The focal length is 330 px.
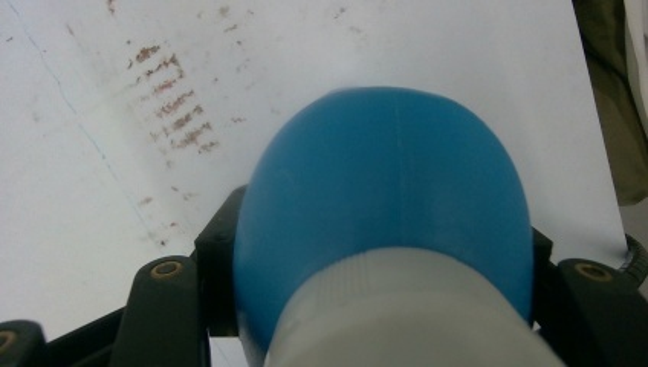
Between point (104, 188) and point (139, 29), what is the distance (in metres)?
0.107

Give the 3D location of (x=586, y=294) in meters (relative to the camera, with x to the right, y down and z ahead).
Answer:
(0.057, 0.024, 0.072)

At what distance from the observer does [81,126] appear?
21.5 cm

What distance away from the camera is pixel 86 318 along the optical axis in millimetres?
251

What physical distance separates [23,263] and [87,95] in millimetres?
138

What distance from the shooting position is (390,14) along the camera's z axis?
0.197 meters

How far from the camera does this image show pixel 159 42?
202mm

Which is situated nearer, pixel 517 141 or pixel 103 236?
pixel 517 141

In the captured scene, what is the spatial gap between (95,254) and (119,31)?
15.4 centimetres

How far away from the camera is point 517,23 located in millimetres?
196

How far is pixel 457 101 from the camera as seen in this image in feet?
0.679

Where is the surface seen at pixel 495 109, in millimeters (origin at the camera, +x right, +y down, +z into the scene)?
(107, -47, 207)

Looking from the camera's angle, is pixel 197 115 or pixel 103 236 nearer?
pixel 197 115

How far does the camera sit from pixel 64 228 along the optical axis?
0.234m

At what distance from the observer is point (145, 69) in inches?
8.11

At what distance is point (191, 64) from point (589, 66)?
1.127 ft

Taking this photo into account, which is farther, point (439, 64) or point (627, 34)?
point (627, 34)

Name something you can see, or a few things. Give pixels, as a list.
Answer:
- bottle (382,190)
